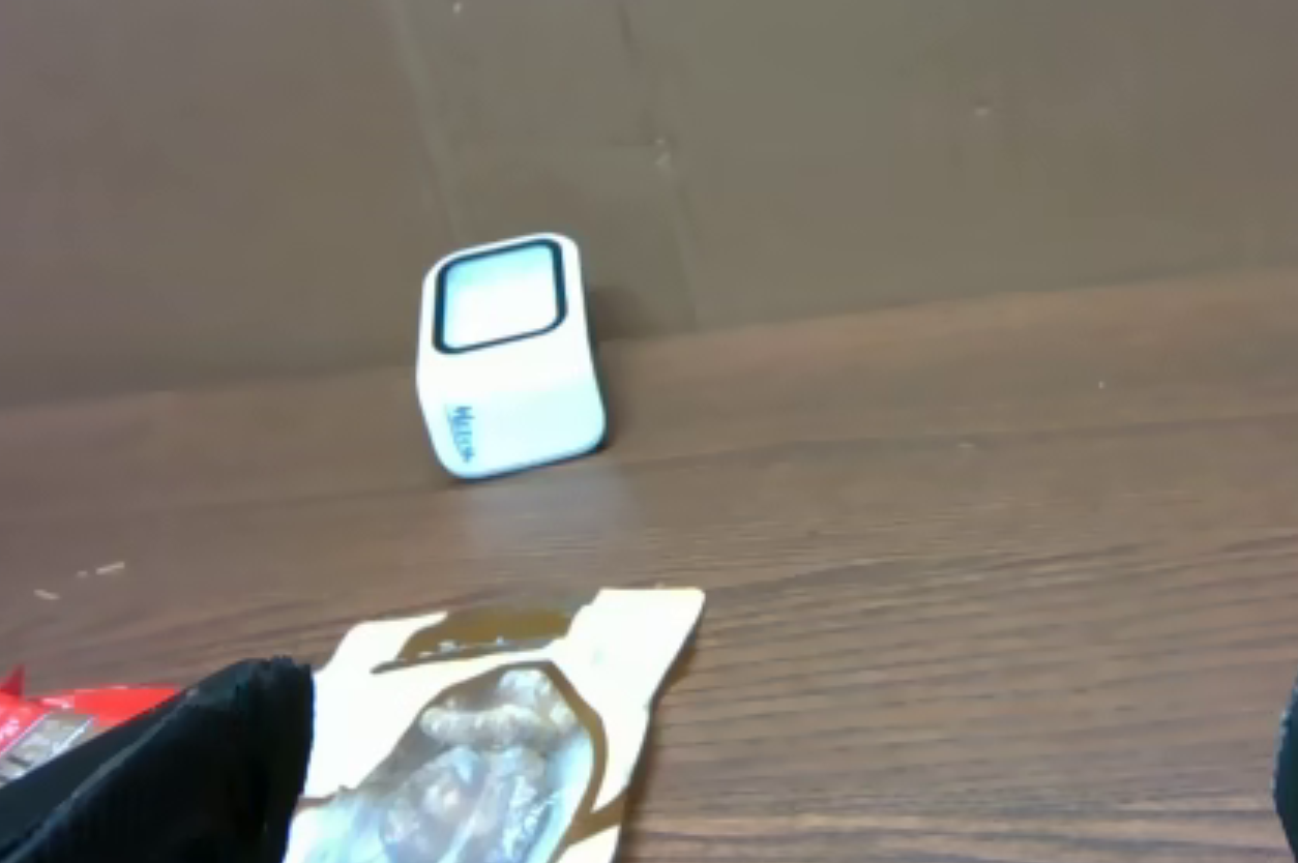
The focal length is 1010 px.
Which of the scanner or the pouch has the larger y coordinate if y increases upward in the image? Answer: the scanner
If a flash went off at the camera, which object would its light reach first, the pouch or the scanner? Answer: the pouch
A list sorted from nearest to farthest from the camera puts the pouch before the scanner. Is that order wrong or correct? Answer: correct
